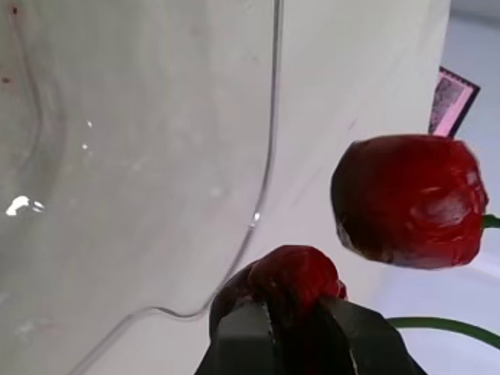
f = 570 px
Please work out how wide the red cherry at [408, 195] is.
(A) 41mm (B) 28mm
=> (B) 28mm
